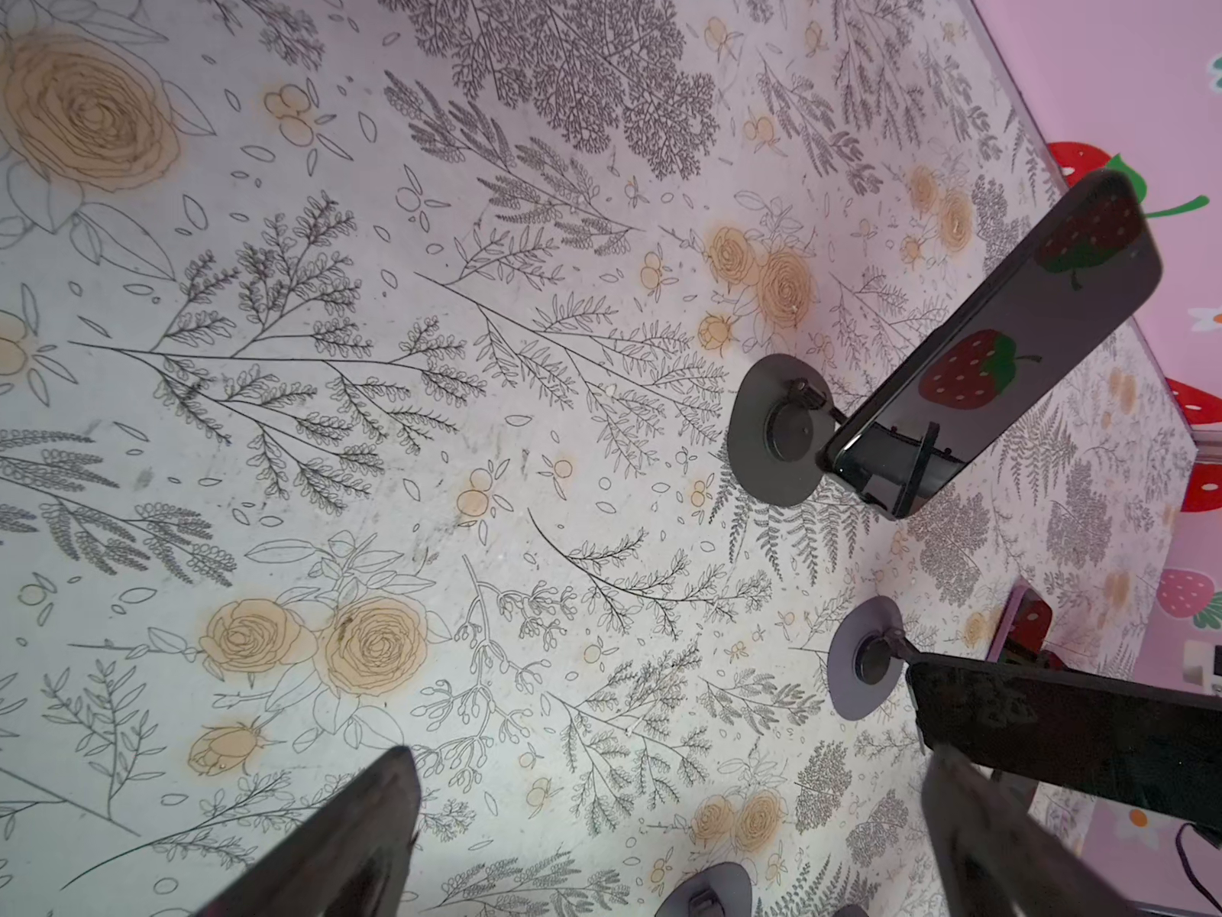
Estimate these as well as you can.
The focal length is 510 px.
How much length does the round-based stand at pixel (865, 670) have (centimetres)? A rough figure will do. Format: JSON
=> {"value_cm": 8}
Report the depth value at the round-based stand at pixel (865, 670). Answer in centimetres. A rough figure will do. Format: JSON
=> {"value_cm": 35}
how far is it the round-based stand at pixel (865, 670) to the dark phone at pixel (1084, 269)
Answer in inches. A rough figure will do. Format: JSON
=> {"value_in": 10}
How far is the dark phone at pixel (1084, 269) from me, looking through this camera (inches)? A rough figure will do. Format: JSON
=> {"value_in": 8}
